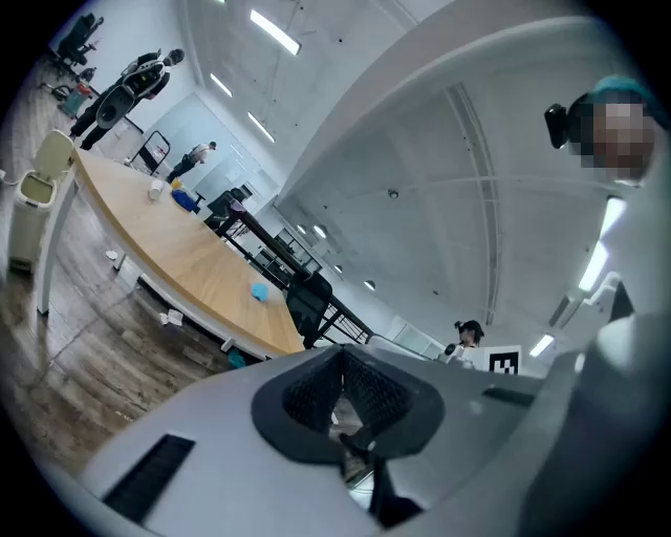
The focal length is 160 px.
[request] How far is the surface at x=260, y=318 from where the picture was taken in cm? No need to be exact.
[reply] 61
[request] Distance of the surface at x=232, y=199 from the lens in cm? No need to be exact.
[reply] 100
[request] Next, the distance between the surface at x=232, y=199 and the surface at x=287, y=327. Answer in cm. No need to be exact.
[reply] 100
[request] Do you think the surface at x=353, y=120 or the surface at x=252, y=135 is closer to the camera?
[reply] surface at x=353, y=120
